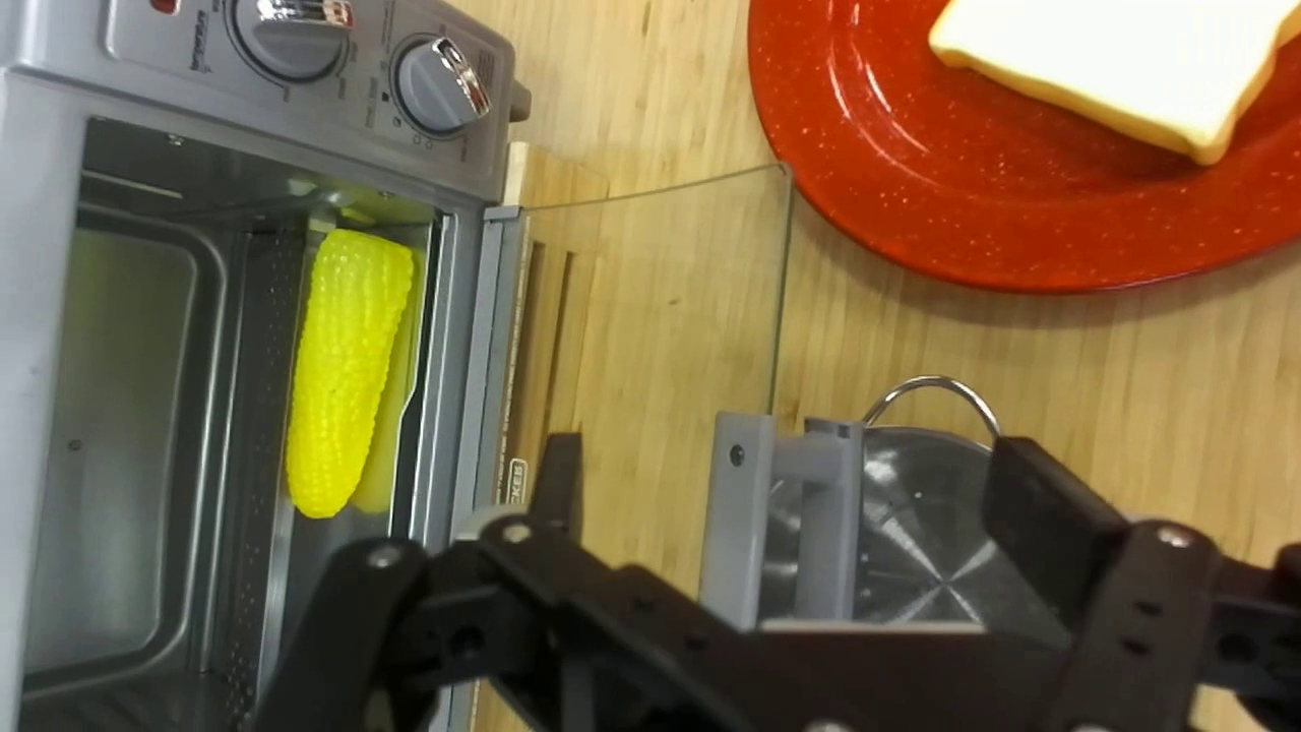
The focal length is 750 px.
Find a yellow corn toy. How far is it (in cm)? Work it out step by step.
Pixel: (363, 265)
Endpoints: (304, 515), (371, 236)
Apparent span = sqrt((371 - 304)^2 + (515 - 236)^2) = 287 px
Actual span ≈ 15.8 cm
Depth = focal length * actual span / apparent span = 750 * 15.8 / 287 = 41.3 cm
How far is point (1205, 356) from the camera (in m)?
0.245
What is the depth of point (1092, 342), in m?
0.264
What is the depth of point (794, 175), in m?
0.314
